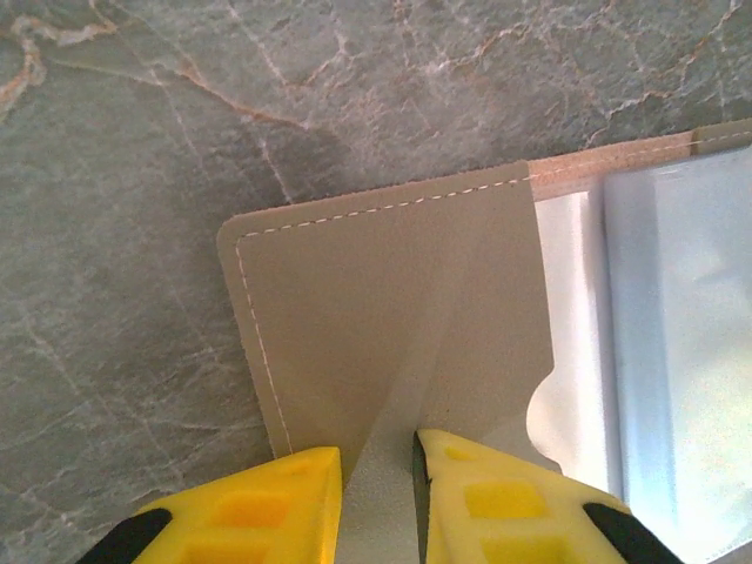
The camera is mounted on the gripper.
the open card holder at (388, 319) forward offset from fingertips along the gripper's pointing direction: 8 mm
the open card holder at (388, 319) L-R distance from jaws: right by 2 mm
